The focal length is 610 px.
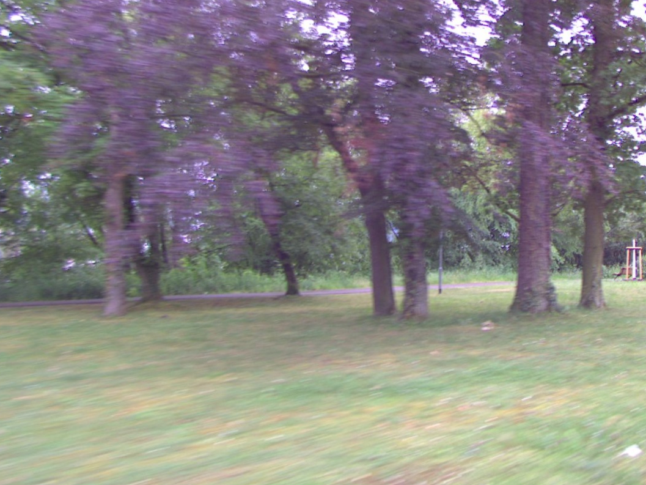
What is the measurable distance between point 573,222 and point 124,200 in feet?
41.3

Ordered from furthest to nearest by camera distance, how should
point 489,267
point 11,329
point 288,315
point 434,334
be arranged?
point 489,267, point 288,315, point 11,329, point 434,334

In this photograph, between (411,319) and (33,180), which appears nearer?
(411,319)

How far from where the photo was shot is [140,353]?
923 centimetres

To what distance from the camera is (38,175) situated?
649 inches

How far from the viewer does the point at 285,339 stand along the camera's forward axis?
33.7 feet

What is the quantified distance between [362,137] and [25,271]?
64.3 ft

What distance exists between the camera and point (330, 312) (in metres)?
15.8

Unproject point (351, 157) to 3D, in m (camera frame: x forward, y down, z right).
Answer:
(7.39, -0.99, 0.37)

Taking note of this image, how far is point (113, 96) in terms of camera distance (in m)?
6.40

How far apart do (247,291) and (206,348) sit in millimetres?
15200

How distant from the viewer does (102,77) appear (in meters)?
6.73

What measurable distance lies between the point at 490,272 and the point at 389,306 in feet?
65.3

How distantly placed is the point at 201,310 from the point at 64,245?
11.6m

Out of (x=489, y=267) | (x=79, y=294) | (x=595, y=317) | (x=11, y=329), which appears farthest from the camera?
(x=489, y=267)

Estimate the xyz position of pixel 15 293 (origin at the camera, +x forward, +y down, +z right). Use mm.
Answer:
(20973, 1584, -9725)

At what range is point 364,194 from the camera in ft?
42.9

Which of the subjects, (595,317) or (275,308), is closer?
(595,317)

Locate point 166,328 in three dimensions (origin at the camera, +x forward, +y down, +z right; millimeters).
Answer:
(12355, 1609, -2988)

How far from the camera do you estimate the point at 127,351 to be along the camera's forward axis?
31.6ft

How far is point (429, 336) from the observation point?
927 centimetres

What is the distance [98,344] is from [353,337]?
409 cm

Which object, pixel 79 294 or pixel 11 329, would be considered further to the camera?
pixel 79 294
